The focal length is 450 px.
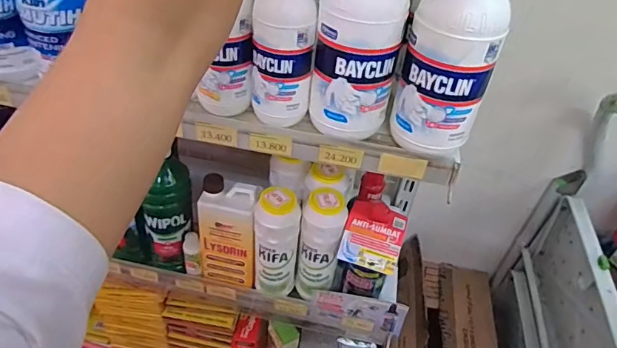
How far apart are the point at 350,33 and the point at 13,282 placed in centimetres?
36.0

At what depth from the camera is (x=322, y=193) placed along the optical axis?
0.668m

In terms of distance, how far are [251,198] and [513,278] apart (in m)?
0.755

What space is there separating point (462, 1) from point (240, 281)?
56.0 centimetres

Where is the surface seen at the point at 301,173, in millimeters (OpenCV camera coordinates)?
(-11, -1, 734)

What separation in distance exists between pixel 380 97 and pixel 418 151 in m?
0.078

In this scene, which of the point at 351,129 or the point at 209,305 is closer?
the point at 351,129

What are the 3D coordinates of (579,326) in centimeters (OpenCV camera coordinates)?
(51.7, 29.0, 85.9)

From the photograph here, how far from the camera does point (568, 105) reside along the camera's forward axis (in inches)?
32.70

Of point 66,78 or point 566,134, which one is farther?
point 566,134

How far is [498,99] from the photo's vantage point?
2.912 feet

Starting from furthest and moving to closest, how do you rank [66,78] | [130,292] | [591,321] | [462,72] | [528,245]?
[528,245]
[130,292]
[591,321]
[462,72]
[66,78]

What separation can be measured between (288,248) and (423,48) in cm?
37.1

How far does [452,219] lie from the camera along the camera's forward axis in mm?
1061

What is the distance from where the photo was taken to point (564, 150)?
88.7 cm

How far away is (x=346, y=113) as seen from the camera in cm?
49.9

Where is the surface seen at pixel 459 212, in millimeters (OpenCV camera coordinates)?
(347, 89, 1039)

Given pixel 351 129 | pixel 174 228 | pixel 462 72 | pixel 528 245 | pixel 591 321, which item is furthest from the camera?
pixel 528 245

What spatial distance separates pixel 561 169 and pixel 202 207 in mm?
754

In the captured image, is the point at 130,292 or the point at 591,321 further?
the point at 130,292

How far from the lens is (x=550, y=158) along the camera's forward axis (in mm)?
902

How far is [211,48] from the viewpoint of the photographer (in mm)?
241

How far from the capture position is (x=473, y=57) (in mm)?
431
